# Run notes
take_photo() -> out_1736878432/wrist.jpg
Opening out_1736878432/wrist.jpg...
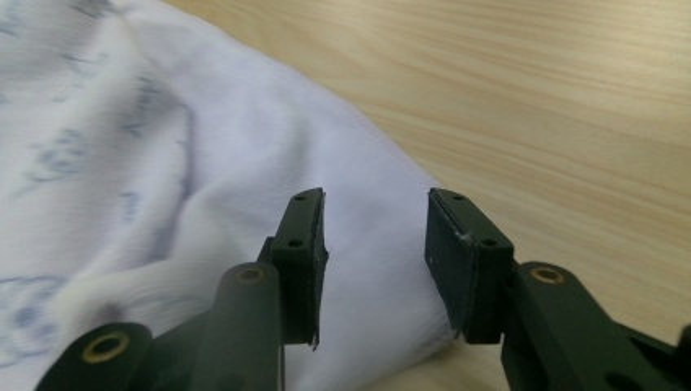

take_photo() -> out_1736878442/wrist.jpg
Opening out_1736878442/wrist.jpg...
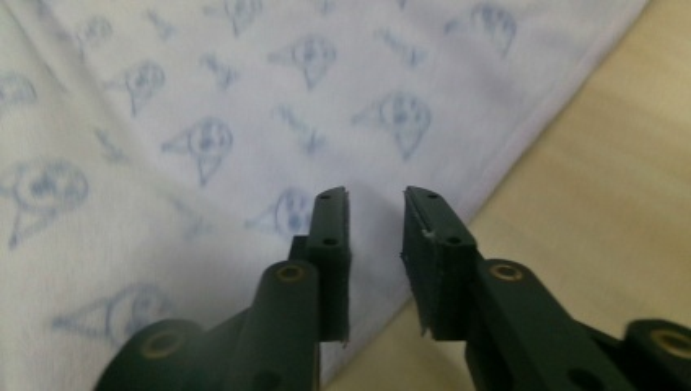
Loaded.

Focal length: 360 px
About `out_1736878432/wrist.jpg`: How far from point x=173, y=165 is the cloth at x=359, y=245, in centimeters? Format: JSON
{"estimate_cm": 10.0}

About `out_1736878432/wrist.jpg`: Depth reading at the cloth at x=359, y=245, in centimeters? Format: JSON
{"estimate_cm": 11.2}

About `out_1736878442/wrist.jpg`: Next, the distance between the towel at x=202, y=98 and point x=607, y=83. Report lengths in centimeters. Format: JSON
{"estimate_cm": 18.0}

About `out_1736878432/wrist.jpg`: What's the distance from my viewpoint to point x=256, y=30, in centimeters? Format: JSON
{"estimate_cm": 20.5}

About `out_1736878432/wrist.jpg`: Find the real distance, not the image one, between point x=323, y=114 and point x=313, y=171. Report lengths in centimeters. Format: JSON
{"estimate_cm": 3.4}

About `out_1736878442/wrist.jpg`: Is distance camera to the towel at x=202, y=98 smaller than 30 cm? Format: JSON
{"estimate": true}

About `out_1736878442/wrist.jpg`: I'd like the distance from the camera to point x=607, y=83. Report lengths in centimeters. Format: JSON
{"estimate_cm": 14.8}

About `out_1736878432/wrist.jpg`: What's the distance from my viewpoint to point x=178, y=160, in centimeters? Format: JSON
{"estimate_cm": 16.1}

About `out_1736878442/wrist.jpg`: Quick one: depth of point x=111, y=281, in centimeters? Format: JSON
{"estimate_cm": 12.7}

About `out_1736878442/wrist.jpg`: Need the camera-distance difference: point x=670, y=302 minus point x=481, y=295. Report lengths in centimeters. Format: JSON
{"estimate_cm": 4.8}

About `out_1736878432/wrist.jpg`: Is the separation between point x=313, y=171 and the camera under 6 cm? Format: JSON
{"estimate": false}

